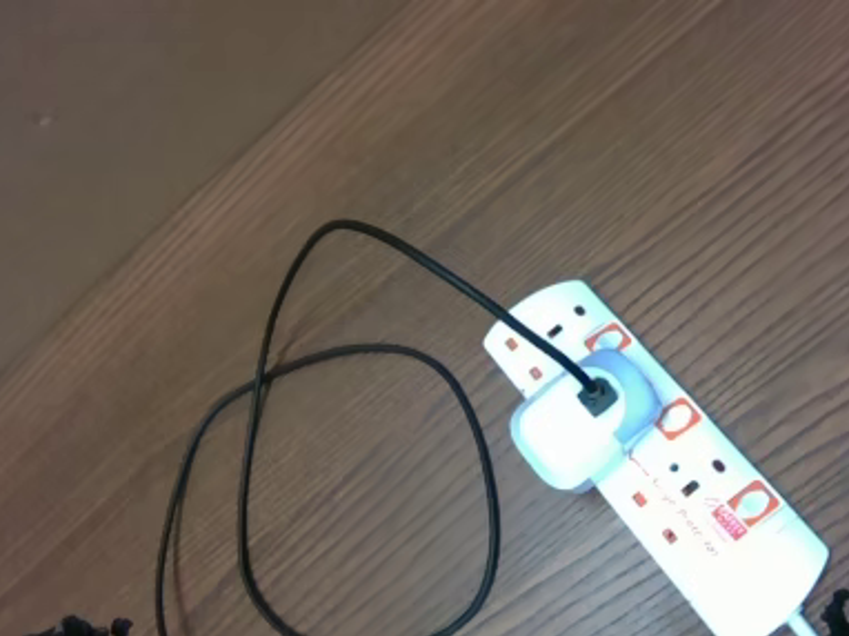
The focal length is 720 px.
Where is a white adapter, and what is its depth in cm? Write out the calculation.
Location: (734, 545)
Opposite edges: (620, 517), (716, 428)
Size in the image = sqrt((716 - 620)^2 + (517 - 428)^2) = 131 px
Actual size: about 6.5 cm
Distance from the camera = focal length * actual size / size in the image = 720 * 6.5 / 131 = 35.7 cm
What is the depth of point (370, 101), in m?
0.51
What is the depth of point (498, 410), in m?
0.42
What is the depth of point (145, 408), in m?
0.52
